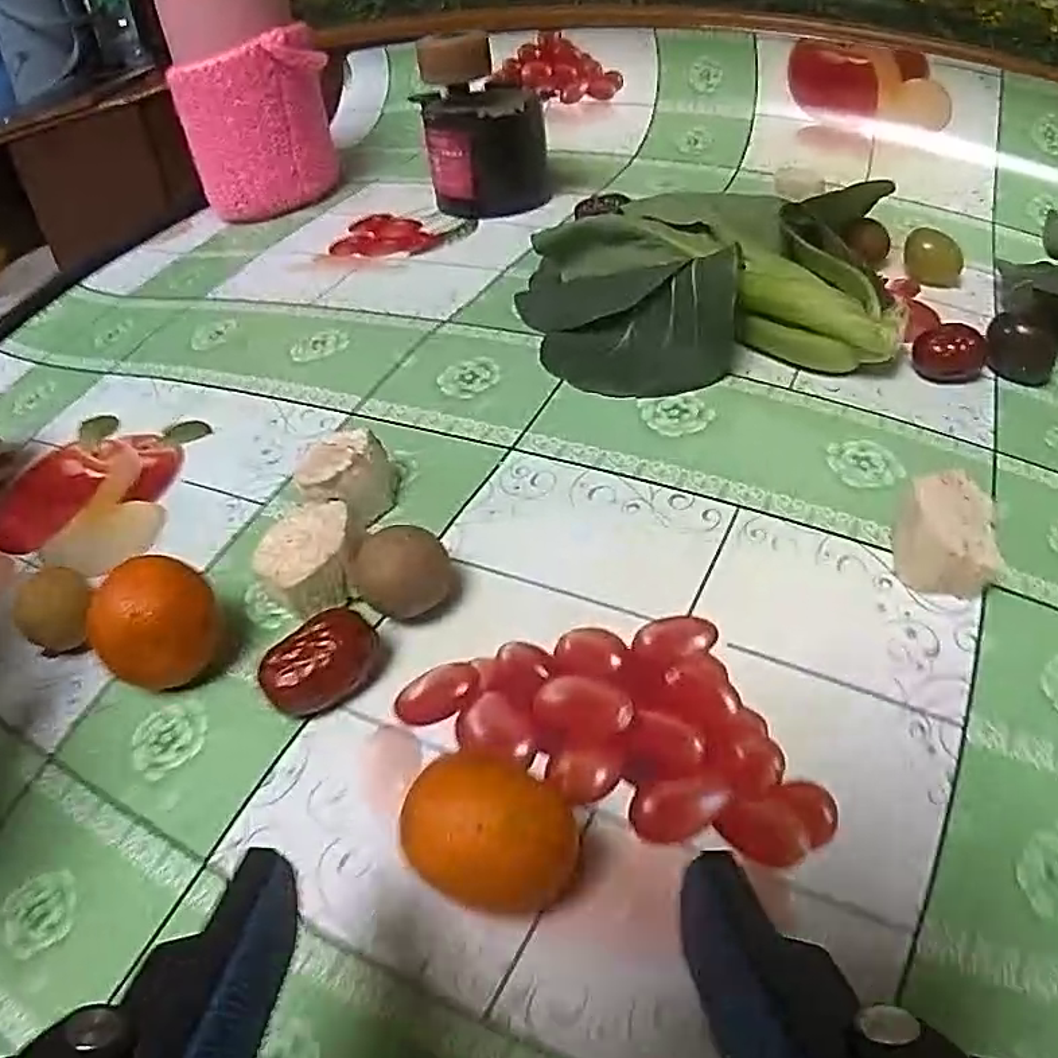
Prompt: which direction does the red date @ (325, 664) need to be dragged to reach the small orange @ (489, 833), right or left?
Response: right

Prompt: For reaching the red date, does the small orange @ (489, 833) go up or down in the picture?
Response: up

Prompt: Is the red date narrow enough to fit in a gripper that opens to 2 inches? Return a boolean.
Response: true

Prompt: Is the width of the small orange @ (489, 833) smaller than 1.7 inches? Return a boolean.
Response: true

